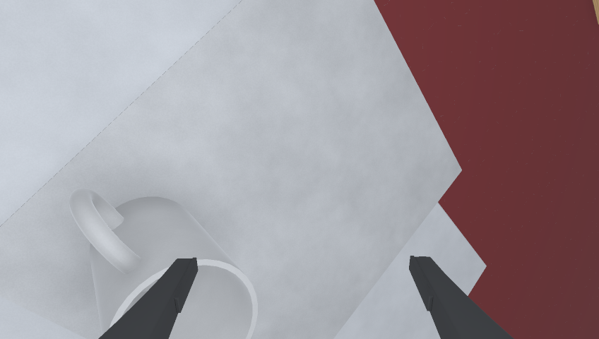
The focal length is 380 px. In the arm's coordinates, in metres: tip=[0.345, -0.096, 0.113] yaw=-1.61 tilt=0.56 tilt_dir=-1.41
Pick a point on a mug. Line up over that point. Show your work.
Mug: pixel (155, 251)
Spot straight below the gripper: (170, 156)
Offset right in the image: about -0.030 m
Offset up in the image: about -0.026 m
Image right, in the arm's axes = (cos(yaw), sin(yaw)) = (cos(-1.61), sin(-1.61)) = (-0.039, -0.999)
Image up, in the arm's axes = (-sin(yaw), cos(yaw)) = (0.999, -0.039)
Move = offset right * image right + offset up * image up = -0.030 * (-0.039, -0.999) + (-0.026) * (0.999, -0.039) = (-0.025, 0.031) m
New position = tip + move = (0.345, -0.096) + (-0.025, 0.031) = (0.320, -0.065) m
Distance to move = sqrt((-0.025)^2 + 0.031^2) = 0.040 m
Lined up before moving (within 0.02 m)? 0.040 >= 0.02, so no
